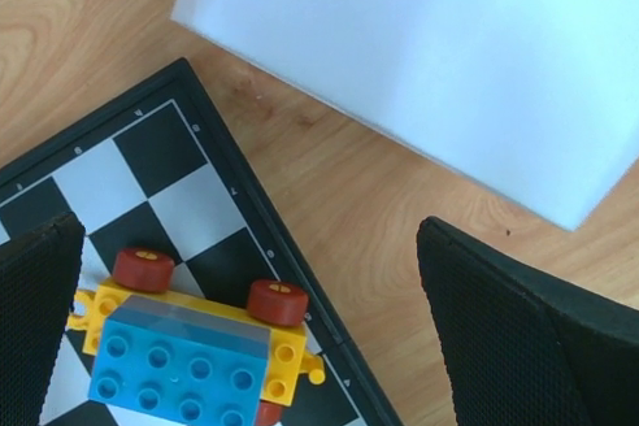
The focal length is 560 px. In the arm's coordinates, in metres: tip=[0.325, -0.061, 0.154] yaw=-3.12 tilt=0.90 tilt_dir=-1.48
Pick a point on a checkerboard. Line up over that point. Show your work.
Checkerboard: at (146, 169)
Spot straight below the gripper: (272, 200)
Error right in the image: about -0.062 m
Error up in the image: about 0.014 m
Image right, in the arm's axes = (cos(yaw), sin(yaw)) = (cos(-3.12), sin(-3.12)) = (-1.000, -0.022)
Image up, in the arm's axes = (-sin(yaw), cos(yaw)) = (0.022, -1.000)
Move = error right * image right + error up * image up = -0.062 * (-1.000, -0.022) + 0.014 * (0.022, -1.000) = (0.062, -0.013) m
Goal = tip + move = (0.325, -0.061) + (0.062, -0.013) = (0.387, -0.074) m
Length of the move = sqrt(0.062^2 + (-0.013)^2) = 0.063 m
Lined up before moving (within 0.02 m)? 0.063 >= 0.02, so no
